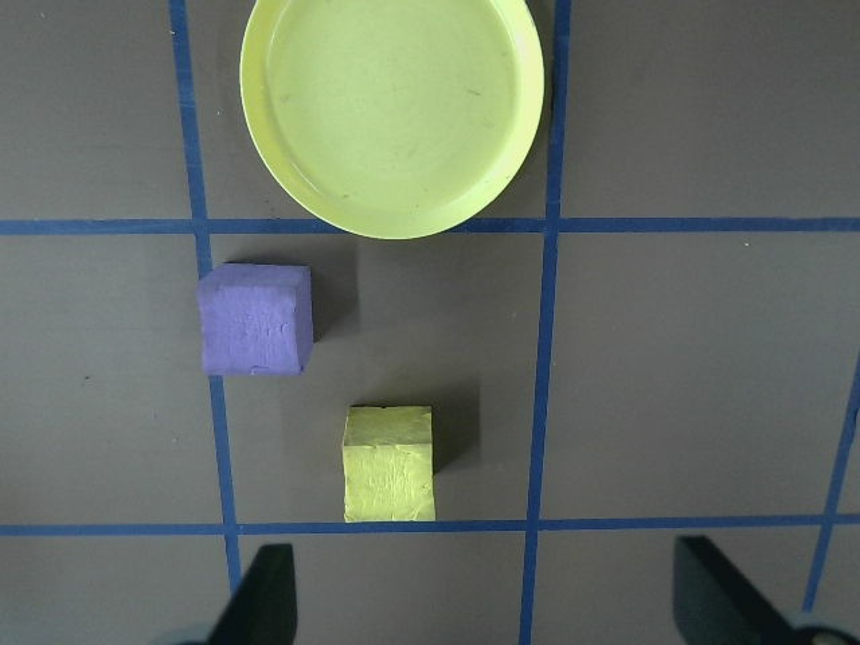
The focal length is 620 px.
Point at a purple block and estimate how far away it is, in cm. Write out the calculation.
Pixel: (255, 305)
Edges: (202, 319), (311, 319)
Size in the image = 311 - 202 = 109 px
Physical size ≈ 6.8 cm
Depth = focal length * physical size / size in the image = 620 * 6.8 / 109 = 38.7 cm
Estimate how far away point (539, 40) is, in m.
0.37
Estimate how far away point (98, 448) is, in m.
0.47
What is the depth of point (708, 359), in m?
0.46
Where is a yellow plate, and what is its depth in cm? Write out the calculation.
Pixel: (393, 110)
Edges: (246, 118), (538, 118)
Size in the image = 538 - 246 = 292 px
Physical size ≈ 18.1 cm
Depth = focal length * physical size / size in the image = 620 * 18.1 / 292 = 38.4 cm
